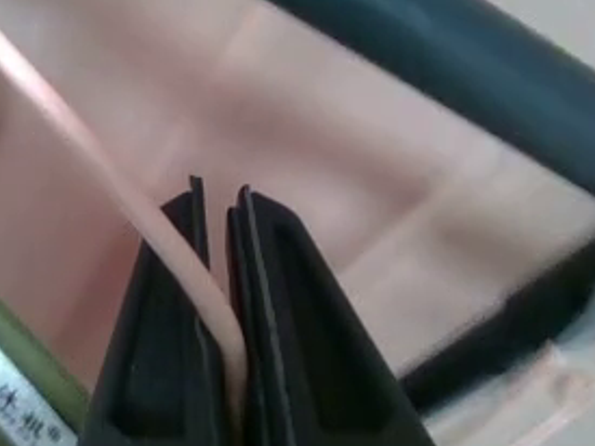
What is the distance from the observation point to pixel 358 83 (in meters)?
0.435

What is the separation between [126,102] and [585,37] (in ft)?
0.879

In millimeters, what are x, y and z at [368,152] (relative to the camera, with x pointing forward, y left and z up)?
(482, -45, 46)

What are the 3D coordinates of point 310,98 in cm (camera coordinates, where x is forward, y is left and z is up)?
(44.4, -0.6, 7.7)

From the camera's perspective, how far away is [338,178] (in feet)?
1.637

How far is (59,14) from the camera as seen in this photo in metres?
0.392

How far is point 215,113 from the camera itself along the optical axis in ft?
1.481

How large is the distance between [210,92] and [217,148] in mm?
47

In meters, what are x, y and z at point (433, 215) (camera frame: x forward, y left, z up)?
(0.540, -0.097, 0.005)

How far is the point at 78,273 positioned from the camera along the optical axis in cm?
54.6

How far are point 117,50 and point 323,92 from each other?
0.128 metres

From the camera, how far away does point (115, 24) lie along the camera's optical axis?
401 millimetres

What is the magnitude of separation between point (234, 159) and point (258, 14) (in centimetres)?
11.4

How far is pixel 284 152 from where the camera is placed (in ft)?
1.568

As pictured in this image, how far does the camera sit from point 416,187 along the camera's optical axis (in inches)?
20.20

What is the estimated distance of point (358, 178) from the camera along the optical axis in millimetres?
501
